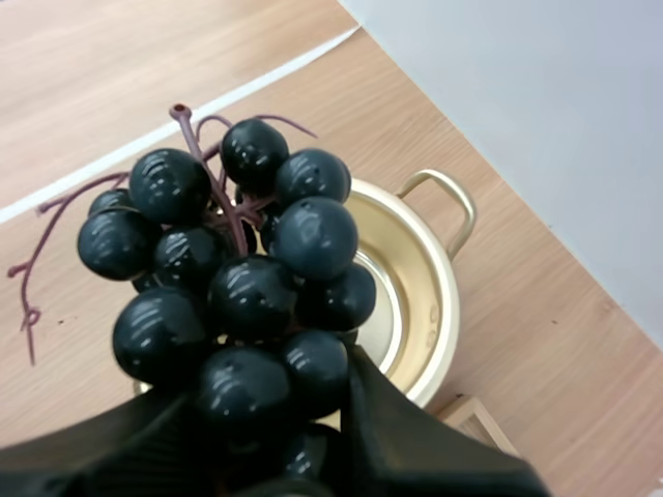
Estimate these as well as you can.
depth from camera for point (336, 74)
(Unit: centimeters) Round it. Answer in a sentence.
The camera is separated from point (336, 74) by 39 cm.
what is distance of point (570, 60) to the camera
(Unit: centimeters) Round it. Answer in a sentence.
In camera coordinates, point (570, 60) has a depth of 25 cm.
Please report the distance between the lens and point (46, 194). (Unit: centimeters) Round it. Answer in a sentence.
Seen from the camera, point (46, 194) lies at a depth of 33 cm.
